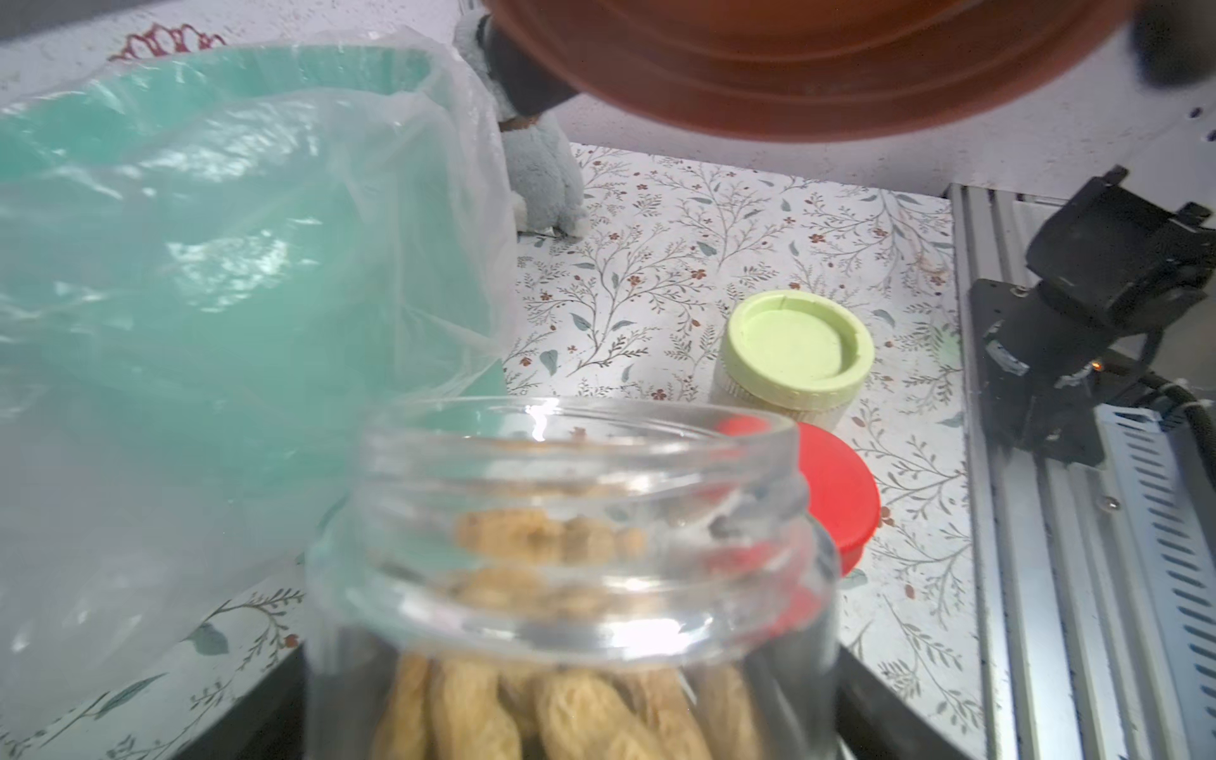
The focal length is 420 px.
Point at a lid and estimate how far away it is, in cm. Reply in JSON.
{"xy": [800, 346], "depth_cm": 24.5}
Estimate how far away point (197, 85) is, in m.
0.242
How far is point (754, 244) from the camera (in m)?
0.505
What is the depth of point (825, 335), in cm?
24.9
